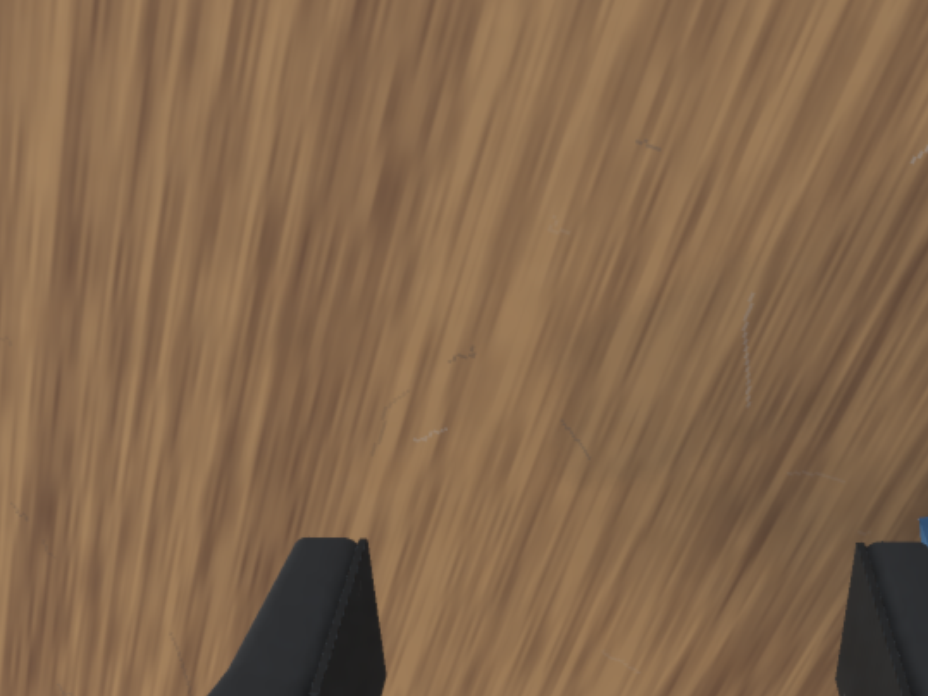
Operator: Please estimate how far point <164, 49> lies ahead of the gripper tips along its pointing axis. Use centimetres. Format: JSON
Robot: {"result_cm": 2.7}
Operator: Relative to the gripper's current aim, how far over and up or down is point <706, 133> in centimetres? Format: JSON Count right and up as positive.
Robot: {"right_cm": 1.2, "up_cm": 5.6}
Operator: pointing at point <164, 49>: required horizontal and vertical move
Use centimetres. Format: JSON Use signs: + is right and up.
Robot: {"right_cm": -5.4, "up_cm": 6.5}
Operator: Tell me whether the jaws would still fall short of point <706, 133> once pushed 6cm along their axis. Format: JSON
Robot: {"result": false}
